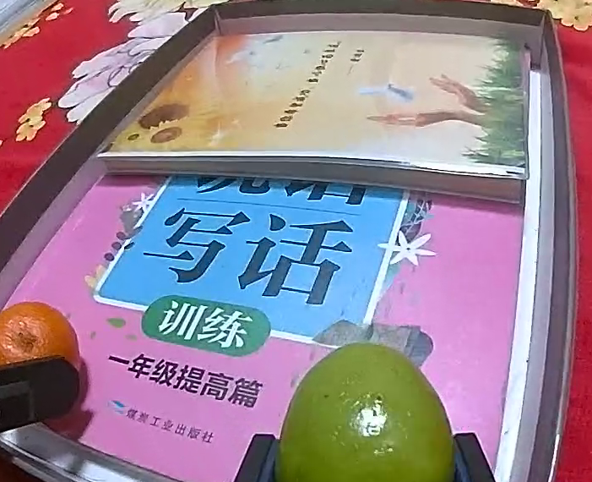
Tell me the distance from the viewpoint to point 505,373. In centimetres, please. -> About 14.6 centimetres from the camera.
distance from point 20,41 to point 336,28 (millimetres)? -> About 390 millimetres.
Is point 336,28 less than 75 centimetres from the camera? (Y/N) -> Y
